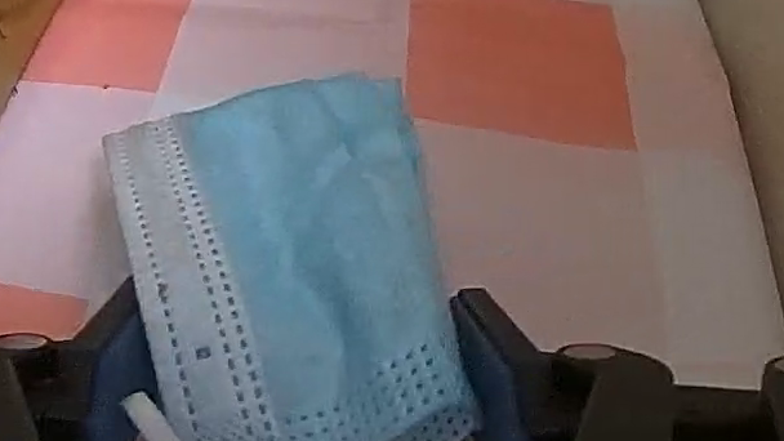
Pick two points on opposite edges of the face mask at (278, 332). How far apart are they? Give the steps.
Real size ≈ 3.9 cm
Edge pixels: (153, 361), (444, 295)
Apparent size = √((444 − 153)² + (361 − 295)²) = 298 px
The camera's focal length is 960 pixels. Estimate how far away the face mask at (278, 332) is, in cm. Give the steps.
Depth = focal length × real size ÷ apparent size = 960 × 3.9 ÷ 298 = 12.6 cm
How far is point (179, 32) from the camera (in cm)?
23.4
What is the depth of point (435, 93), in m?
0.224
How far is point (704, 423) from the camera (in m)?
0.084
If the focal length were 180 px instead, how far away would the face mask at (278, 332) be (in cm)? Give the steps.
Depth = focal length × real size ÷ apparent size = 180 × 3.9 ÷ 298 = 2.4 cm
